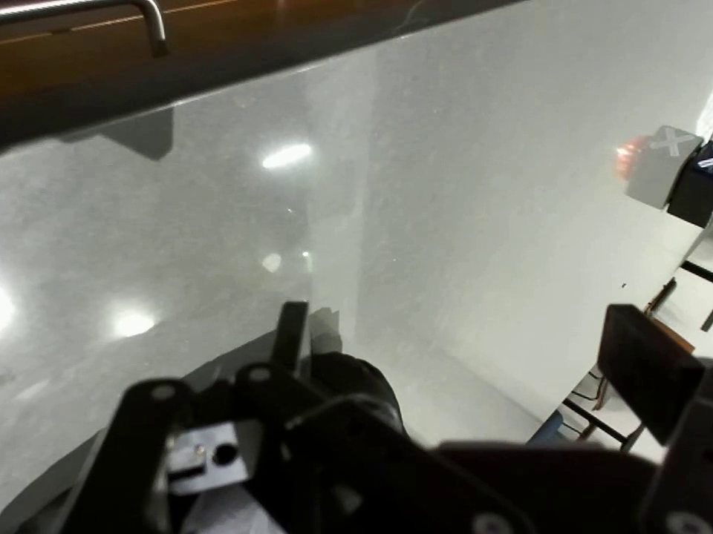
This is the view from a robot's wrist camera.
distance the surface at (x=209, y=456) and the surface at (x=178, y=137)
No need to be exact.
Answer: approximately 5 inches
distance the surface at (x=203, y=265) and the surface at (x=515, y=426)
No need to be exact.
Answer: approximately 37 inches
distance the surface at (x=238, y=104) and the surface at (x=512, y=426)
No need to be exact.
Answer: approximately 37 inches
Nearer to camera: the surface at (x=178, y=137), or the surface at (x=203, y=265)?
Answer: the surface at (x=178, y=137)
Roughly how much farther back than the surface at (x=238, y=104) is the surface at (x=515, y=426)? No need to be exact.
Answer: approximately 33 inches
